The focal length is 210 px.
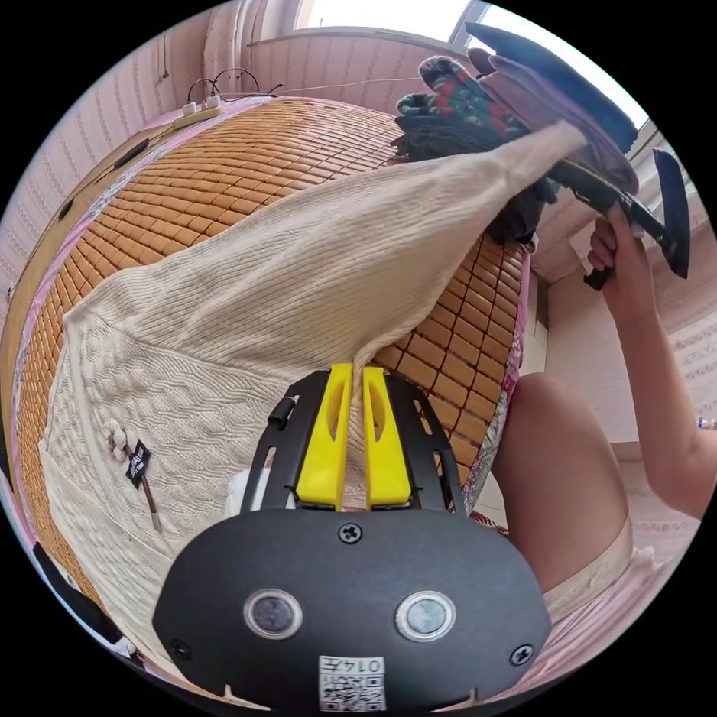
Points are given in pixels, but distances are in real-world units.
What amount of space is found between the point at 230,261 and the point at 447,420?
0.233m

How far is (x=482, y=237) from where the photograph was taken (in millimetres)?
248

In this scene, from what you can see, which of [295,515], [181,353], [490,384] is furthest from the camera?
[490,384]

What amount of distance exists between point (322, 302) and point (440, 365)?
113 millimetres

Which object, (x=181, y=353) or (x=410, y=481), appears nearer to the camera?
(x=410, y=481)

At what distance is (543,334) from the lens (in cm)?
99.6

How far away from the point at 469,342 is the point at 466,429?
83 millimetres

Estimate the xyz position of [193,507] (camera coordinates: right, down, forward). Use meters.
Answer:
(-0.123, 0.109, 0.107)

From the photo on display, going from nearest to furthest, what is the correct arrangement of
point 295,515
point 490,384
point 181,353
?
point 295,515, point 181,353, point 490,384

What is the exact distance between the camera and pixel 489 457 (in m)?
0.173

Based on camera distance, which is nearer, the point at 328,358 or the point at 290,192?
the point at 328,358

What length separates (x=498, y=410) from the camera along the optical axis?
7.19 inches

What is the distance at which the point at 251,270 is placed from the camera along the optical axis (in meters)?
0.160

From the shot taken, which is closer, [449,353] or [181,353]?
[181,353]

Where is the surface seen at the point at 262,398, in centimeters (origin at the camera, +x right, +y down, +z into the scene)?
(-6.7, 2.8, 14.0)

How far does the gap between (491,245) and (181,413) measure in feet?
1.282

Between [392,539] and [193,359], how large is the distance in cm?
17.3

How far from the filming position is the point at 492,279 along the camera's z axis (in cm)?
22.6

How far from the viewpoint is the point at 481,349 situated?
19.5cm

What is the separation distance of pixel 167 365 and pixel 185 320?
0.040 metres

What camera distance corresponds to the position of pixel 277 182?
0.721ft

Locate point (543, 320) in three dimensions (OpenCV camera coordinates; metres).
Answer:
(1.143, -0.244, 1.031)

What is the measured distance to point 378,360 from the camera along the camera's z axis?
173 mm
